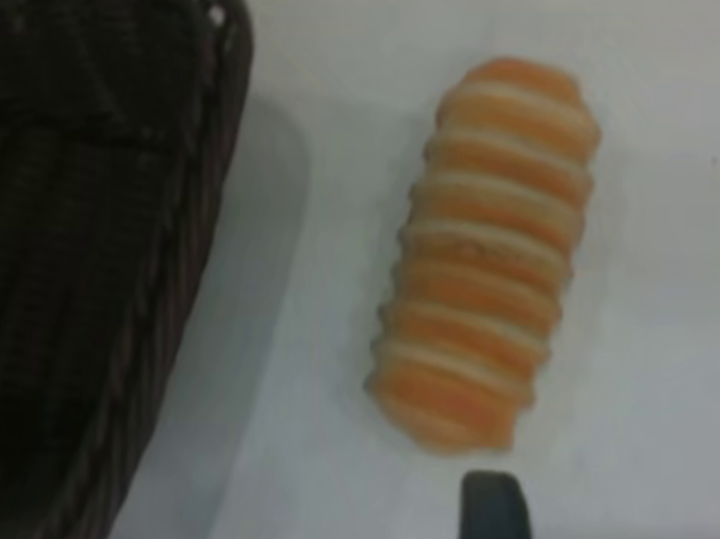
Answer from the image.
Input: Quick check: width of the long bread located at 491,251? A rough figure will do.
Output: To grasp the long bread located at 491,251, the gripper must open about 6 cm.
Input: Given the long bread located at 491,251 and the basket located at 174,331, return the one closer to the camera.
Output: In this photo, of the long bread located at 491,251 and the basket located at 174,331, the one closer to the camera is the basket.
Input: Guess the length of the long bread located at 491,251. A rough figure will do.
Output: The longest measurement of the long bread located at 491,251 is around 15 cm.
